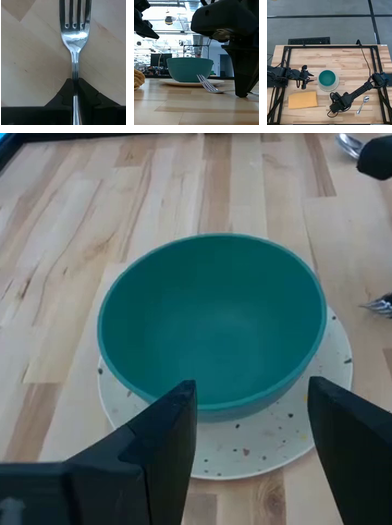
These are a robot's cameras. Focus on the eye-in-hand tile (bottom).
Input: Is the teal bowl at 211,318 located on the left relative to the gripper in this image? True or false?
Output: True.
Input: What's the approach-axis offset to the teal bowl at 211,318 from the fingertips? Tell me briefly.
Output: 189 mm along the approach axis.
